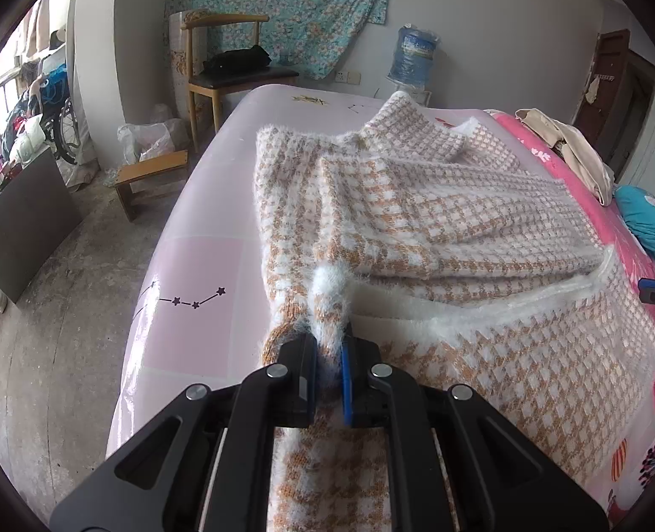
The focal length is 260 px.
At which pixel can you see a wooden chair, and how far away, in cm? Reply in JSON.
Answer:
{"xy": [226, 81], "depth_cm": 69.6}

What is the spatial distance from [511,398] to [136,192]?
1105 millimetres

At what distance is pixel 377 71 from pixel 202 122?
1.101 metres

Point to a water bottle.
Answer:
[412, 52]

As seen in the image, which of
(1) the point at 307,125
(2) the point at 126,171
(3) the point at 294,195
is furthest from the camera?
(2) the point at 126,171

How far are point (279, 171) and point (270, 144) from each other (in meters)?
0.031

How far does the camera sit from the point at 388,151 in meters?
0.250

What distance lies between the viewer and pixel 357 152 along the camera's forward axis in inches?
8.49

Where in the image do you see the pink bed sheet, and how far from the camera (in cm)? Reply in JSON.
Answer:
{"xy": [192, 259], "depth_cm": 15.6}

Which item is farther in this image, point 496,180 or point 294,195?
point 496,180

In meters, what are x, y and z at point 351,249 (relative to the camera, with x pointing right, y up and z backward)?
(0.012, 0.008, -0.128)

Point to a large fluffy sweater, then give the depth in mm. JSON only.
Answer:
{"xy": [433, 208], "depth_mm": 174}

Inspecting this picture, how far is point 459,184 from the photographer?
7.91 inches

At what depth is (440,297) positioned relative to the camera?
13.9 centimetres

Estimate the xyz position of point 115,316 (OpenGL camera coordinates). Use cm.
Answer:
(-60.4, -15.0, -55.0)

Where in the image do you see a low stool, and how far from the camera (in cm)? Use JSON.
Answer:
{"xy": [152, 171], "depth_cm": 68.3}

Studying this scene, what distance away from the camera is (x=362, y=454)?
9.1 cm

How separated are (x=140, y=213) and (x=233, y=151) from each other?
826 millimetres

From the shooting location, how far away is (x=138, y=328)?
0.126 m

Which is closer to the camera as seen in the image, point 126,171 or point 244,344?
point 244,344

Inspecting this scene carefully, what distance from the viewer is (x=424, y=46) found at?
0.979 meters

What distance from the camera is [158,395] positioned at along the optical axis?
103mm
